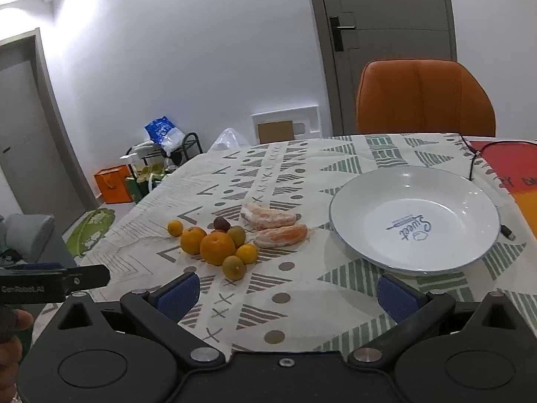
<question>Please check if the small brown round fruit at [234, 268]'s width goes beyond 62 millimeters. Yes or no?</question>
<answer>no</answer>
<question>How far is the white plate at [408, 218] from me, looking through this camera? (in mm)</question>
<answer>approx. 331 millimeters</answer>
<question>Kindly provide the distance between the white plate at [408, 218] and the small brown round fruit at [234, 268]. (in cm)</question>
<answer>approx. 22.2 centimeters</answer>
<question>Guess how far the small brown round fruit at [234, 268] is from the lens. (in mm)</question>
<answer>approx. 299 millimeters</answer>
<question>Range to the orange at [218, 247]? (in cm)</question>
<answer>approx. 32.0 centimeters</answer>
